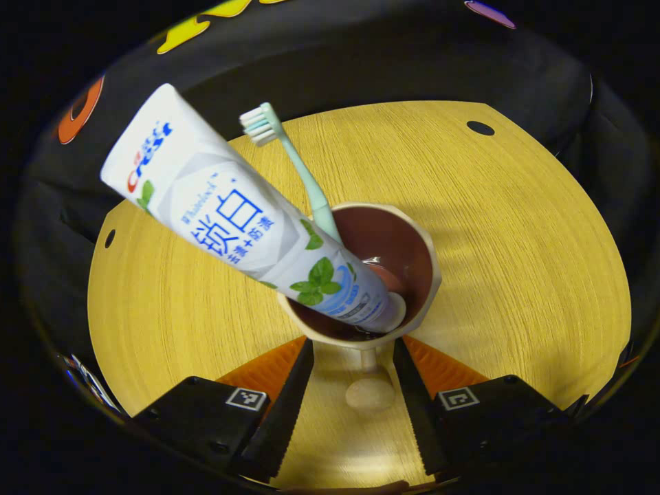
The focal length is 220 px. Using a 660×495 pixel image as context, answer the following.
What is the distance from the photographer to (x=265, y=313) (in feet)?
0.699

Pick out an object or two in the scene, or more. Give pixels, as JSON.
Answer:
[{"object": "cup", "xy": [400, 243]}]

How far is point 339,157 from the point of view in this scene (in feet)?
0.911

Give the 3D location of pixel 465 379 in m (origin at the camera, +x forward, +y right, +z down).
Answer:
(0.071, 0.062, 0.072)

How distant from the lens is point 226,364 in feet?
0.638

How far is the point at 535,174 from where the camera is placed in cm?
20.6

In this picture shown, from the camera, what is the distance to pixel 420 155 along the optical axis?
0.839 ft

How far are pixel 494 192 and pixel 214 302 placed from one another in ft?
1.247

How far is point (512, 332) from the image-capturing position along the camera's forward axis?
5.65 inches

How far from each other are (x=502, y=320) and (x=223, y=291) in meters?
0.304

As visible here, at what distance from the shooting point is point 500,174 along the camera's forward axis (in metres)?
0.220

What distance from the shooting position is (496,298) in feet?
0.538

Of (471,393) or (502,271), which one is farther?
(502,271)

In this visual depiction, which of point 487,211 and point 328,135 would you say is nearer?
point 487,211

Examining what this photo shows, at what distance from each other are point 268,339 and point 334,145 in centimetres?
29.5

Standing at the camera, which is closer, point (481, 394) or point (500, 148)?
point (481, 394)

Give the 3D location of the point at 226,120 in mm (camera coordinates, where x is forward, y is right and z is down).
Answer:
(320, -207, -272)

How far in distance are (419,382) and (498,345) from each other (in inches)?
5.32
